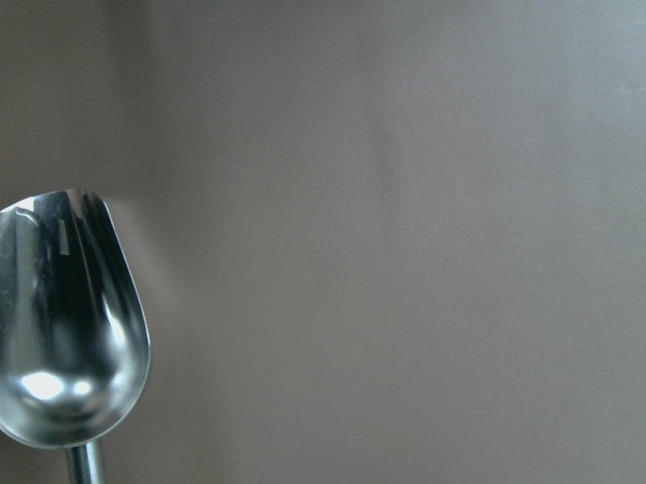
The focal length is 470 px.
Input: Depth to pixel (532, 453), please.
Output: Approx. 33.1 centimetres
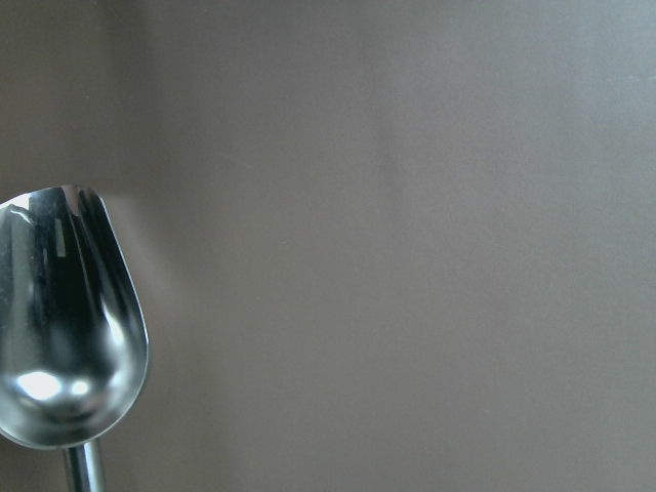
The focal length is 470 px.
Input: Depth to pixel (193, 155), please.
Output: Approx. 29.8 centimetres
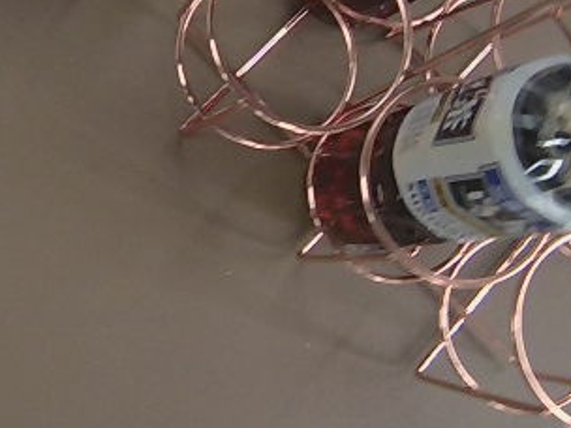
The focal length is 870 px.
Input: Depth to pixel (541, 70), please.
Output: Approx. 34.2 centimetres
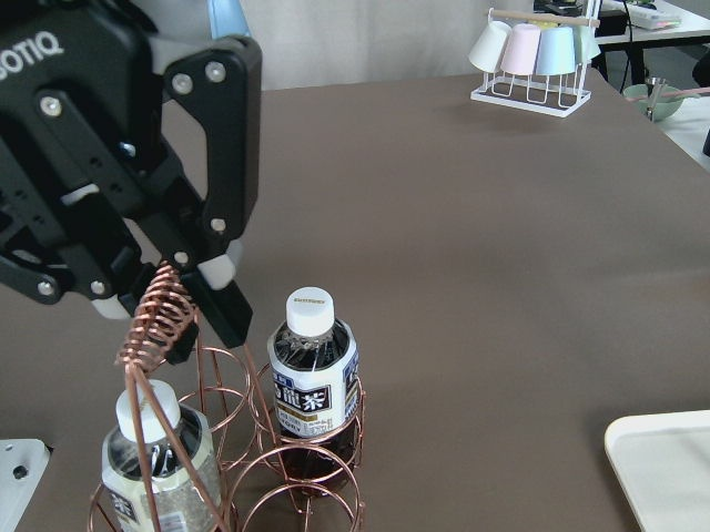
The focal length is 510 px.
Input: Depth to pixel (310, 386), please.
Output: Approx. 34.1 centimetres
